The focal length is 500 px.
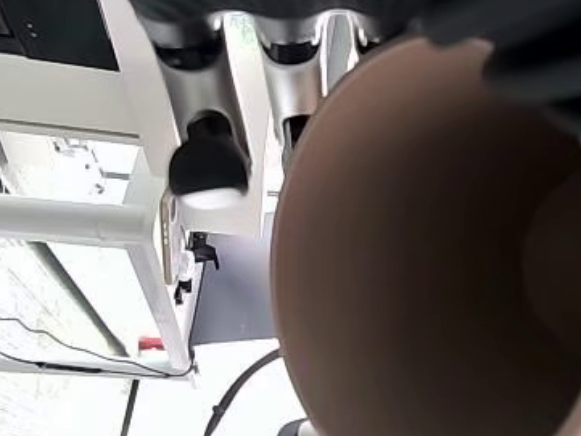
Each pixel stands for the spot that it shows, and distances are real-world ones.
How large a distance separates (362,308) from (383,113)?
0.051 m

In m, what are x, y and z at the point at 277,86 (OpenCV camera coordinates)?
(-0.003, -0.034, 0.136)

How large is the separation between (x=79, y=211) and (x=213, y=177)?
0.745m

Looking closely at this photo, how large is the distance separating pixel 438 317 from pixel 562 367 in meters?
0.038

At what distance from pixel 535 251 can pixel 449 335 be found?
0.130 ft

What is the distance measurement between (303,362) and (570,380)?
0.242 ft

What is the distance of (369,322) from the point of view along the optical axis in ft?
0.425

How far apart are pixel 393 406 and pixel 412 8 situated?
0.091 meters

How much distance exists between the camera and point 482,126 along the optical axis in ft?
0.389

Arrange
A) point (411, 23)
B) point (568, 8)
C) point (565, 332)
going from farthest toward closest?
point (565, 332), point (411, 23), point (568, 8)

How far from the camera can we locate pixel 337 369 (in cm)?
12.1

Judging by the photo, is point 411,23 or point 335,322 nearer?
point 411,23

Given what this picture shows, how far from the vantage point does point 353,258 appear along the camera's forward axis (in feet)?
0.423

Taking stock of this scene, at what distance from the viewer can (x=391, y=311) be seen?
133mm

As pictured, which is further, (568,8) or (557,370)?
(557,370)

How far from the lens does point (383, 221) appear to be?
13.1cm

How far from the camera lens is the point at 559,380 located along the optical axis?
125 millimetres

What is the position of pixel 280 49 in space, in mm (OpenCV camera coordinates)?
(-2, -39, 124)

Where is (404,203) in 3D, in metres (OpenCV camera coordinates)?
(0.030, -0.004, 0.131)

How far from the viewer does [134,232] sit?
0.767m

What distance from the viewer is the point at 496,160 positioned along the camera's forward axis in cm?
12.9

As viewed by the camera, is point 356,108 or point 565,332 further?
point 565,332

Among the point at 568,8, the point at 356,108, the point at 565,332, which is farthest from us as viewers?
the point at 565,332
